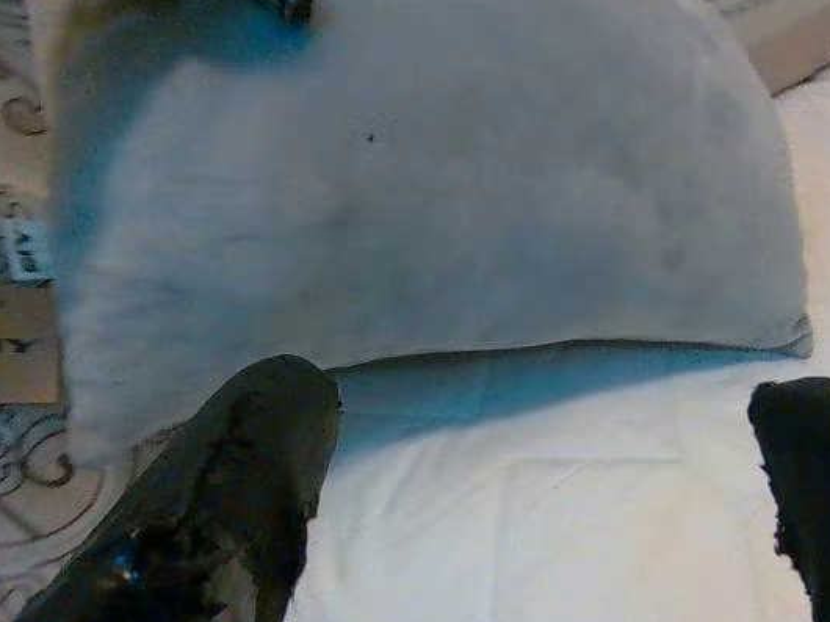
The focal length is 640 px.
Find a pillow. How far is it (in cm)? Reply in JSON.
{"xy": [437, 165], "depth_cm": 25.5}
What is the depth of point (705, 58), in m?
0.303
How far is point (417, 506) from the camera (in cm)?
31.8
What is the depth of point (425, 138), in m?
0.250
